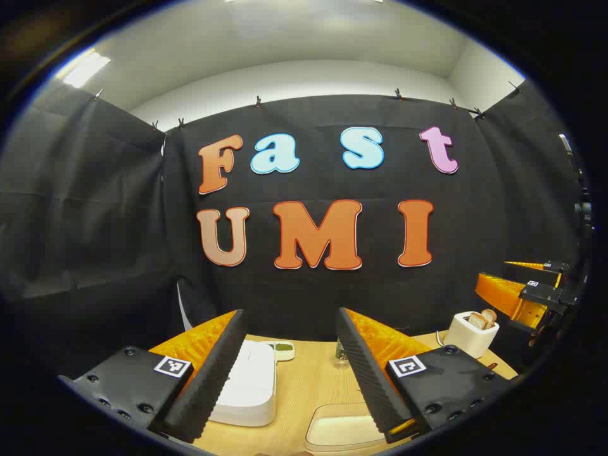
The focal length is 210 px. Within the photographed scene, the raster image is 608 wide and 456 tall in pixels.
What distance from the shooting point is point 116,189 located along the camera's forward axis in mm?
669

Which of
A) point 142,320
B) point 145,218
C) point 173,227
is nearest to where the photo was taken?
point 142,320

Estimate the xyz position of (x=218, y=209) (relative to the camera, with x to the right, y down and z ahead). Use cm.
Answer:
(-45.0, -11.4, 99.2)

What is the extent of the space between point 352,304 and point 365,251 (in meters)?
0.268

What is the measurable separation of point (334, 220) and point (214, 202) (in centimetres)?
63.8

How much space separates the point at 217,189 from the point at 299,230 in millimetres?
523

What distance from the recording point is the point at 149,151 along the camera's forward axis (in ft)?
3.132

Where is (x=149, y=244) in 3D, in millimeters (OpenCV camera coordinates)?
(-856, 104, 887)

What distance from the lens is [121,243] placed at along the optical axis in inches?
26.56

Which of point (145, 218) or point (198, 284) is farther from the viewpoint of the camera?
point (198, 284)

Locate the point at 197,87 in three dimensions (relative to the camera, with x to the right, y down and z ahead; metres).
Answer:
(-0.835, -1.329, 1.103)

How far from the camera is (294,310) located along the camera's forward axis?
864mm

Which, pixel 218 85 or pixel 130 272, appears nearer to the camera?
pixel 130 272

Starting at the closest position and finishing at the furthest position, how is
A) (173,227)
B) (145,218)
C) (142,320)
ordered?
(142,320)
(145,218)
(173,227)

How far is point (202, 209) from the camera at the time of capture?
1.023m

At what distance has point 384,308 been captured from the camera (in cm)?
77.2

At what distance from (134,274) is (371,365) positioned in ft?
3.639

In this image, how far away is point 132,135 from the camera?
2.472ft

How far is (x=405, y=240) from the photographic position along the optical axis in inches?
30.07

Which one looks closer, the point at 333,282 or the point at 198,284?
the point at 333,282

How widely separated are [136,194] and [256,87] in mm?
1093

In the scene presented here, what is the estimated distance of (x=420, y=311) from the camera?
2.387 ft

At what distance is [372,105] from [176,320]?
1.811 meters
